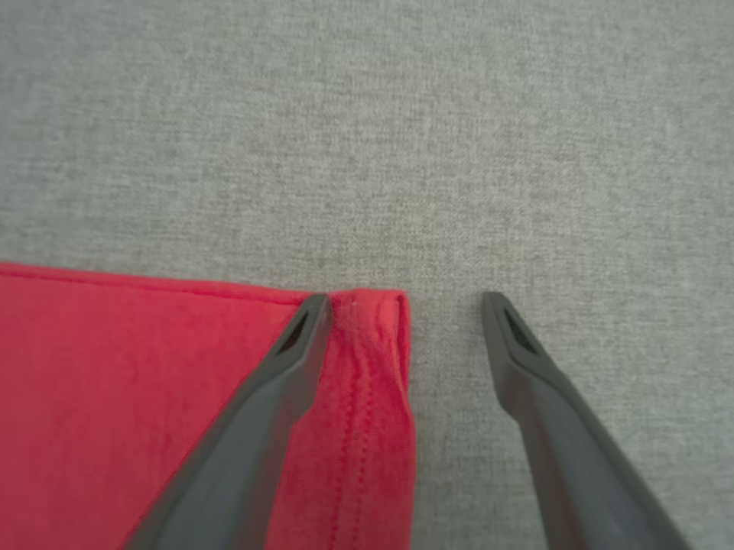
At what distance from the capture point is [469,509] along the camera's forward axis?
0.092m

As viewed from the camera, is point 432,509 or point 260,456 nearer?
point 260,456

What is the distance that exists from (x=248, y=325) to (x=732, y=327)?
13.8 cm

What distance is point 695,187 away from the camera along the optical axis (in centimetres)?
11.0

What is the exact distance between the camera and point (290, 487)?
93 mm

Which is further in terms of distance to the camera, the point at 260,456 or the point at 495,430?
the point at 495,430

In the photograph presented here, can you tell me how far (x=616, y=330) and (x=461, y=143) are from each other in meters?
0.069

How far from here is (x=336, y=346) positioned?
98 millimetres

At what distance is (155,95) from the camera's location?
0.358 ft

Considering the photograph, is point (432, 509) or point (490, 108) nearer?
point (432, 509)

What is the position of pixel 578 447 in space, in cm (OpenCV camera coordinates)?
(3.5, 2.9, 6.0)

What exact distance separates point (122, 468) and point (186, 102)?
97 millimetres

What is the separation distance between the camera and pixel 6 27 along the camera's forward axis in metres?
0.113

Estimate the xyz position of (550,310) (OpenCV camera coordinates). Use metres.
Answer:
(0.051, 0.010, 0.101)

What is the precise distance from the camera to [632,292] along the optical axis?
0.103m

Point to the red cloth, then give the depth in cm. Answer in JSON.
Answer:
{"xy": [92, 396], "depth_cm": 9.4}

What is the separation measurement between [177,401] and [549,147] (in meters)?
0.125

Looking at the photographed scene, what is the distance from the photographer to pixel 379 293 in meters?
0.099
